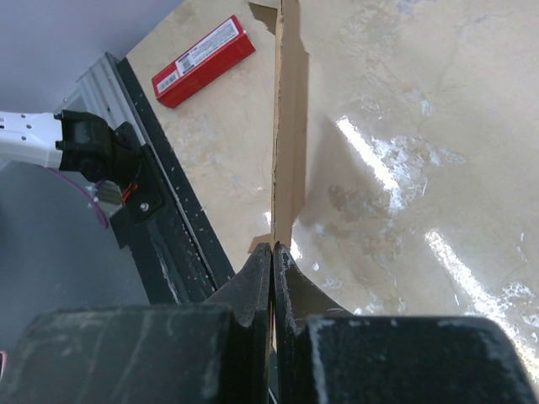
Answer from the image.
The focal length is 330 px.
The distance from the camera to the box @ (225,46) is 527 mm.
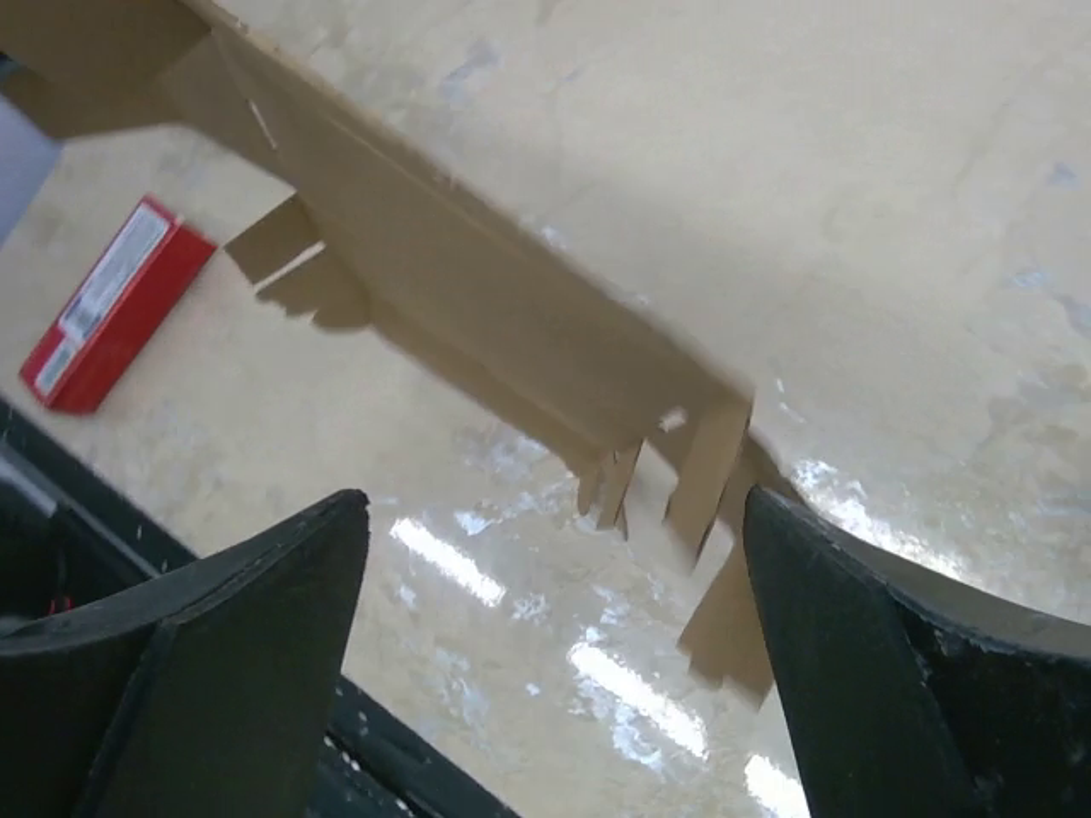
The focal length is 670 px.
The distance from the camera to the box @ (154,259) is 525 mm.
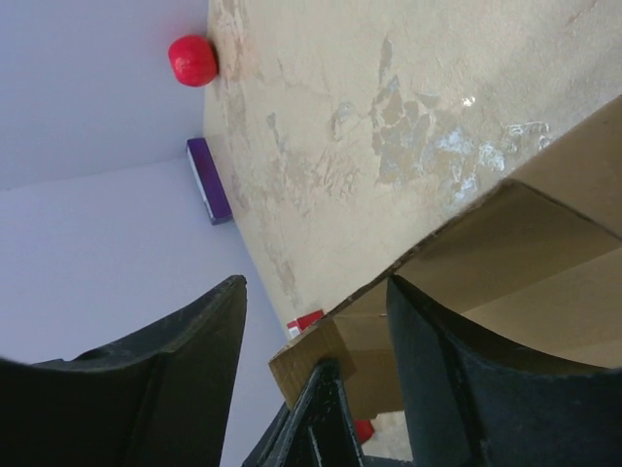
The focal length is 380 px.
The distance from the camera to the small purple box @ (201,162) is 825 mm.
